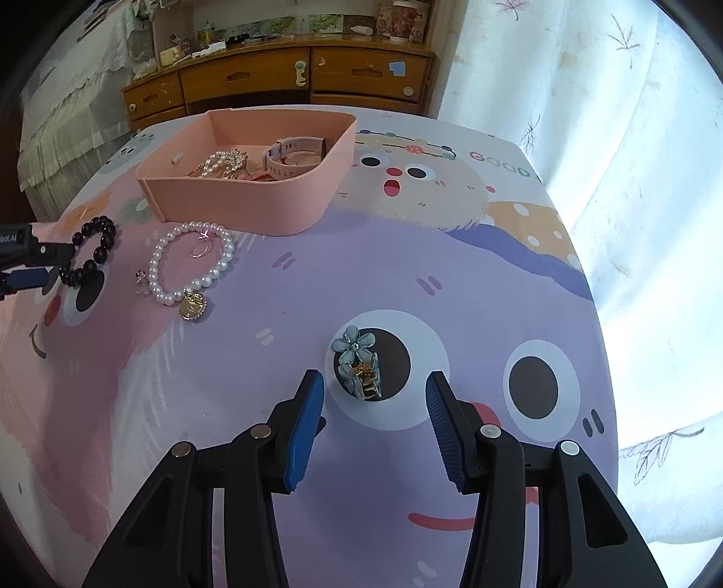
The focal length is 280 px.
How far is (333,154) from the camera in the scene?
0.544 feet

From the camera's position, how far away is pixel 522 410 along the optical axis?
139 millimetres

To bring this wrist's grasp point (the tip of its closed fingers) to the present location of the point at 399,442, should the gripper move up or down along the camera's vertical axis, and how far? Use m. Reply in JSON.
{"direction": "down", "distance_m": 0.027}

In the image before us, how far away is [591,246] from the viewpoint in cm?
19.0

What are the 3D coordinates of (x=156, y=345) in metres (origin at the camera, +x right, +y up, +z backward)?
(-0.134, -0.021, -0.130)

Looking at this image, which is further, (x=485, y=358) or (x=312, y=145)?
(x=312, y=145)

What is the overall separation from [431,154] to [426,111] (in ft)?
1.815

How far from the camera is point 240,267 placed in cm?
16.4

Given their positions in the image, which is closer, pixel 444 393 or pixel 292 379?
pixel 444 393

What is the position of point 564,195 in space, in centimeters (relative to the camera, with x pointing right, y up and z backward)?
(20.9, 12.8, -23.6)

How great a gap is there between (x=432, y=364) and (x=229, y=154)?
9.50 inches

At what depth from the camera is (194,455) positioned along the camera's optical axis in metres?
0.062

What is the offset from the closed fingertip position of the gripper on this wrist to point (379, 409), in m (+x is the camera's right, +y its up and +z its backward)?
(0.001, -0.012, -0.003)

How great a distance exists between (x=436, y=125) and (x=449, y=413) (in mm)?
367

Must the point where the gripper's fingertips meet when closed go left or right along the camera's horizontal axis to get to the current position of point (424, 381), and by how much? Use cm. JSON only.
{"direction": "right", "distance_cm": 2.5}

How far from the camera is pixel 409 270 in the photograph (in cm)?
17.6

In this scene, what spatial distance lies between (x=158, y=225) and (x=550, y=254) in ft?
1.125

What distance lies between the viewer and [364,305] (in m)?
0.160

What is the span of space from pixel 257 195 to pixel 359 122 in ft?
0.721

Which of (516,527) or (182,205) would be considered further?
(182,205)

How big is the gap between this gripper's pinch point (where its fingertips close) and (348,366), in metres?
0.017

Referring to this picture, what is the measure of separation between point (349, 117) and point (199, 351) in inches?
8.57

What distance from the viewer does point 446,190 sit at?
0.744 ft

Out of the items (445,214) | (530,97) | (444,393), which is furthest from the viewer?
(530,97)

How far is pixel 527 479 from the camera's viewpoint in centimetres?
6.2

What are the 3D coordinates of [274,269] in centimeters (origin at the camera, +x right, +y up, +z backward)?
(-6.3, 2.6, -16.6)

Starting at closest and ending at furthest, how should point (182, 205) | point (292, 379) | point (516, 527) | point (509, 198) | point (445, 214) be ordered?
point (516, 527), point (292, 379), point (182, 205), point (445, 214), point (509, 198)
